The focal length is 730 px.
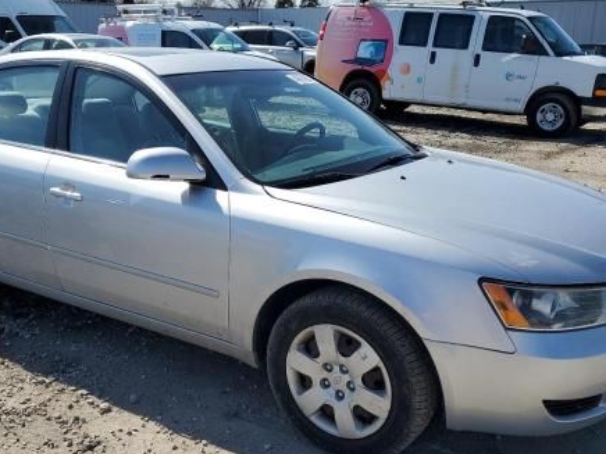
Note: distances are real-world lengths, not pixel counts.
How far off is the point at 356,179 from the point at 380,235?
22.3 inches

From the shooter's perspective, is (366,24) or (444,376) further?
(366,24)

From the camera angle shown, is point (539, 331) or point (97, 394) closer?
point (539, 331)

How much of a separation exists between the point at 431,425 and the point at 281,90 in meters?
1.93

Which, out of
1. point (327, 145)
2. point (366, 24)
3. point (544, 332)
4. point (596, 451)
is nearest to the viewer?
point (544, 332)

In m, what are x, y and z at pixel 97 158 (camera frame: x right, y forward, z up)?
(-1.02, 3.61, 0.34)

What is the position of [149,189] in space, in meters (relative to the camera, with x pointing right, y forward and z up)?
(-0.71, 3.35, 0.17)

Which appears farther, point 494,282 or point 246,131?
point 246,131

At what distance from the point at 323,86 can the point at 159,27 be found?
506 inches

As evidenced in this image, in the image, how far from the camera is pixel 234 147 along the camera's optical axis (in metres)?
3.37

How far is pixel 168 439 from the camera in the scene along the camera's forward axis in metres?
3.17

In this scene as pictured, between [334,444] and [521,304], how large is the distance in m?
0.98

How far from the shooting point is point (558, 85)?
39.8ft

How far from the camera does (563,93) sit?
12.1 m

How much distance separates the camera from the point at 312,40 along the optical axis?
75.6 feet

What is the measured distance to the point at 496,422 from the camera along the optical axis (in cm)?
276

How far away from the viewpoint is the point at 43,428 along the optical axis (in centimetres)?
323

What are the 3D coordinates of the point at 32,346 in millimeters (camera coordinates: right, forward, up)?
(-1508, 3991, -667)

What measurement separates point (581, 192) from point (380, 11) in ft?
34.7

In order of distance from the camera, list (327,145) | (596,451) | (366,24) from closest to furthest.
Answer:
1. (596,451)
2. (327,145)
3. (366,24)

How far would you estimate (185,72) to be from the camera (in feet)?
12.0

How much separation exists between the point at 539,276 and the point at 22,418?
2.35 meters

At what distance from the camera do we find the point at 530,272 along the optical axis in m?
2.68
